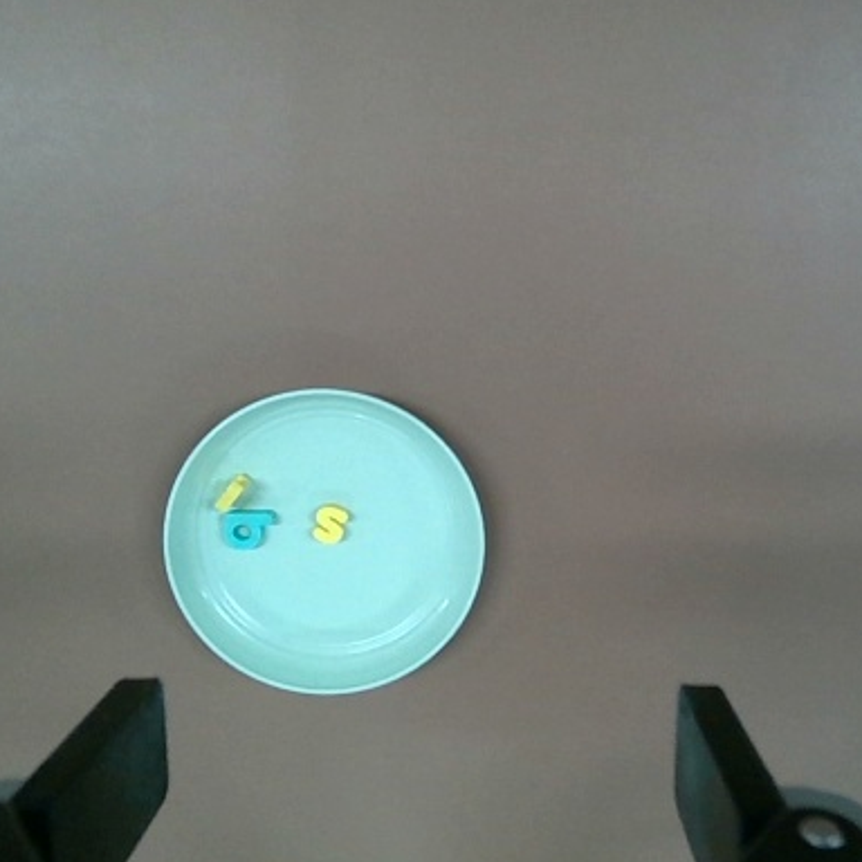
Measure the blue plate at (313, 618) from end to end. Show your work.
Actual size ≈ 19.9 cm
Edge pixels: (164, 540), (483, 540)
Size in pixels = 483 − 164 = 319 px
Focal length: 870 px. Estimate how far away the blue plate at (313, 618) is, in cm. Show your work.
Distance from the camera = focal length × actual size ÷ size in pixels = 870 × 19.9 ÷ 319 = 54.3 cm
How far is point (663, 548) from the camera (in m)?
0.572
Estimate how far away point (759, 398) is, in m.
0.558
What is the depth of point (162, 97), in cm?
51.8
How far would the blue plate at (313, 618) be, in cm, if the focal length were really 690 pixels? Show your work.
Distance from the camera = focal length × actual size ÷ size in pixels = 690 × 19.9 ÷ 319 = 43.0 cm
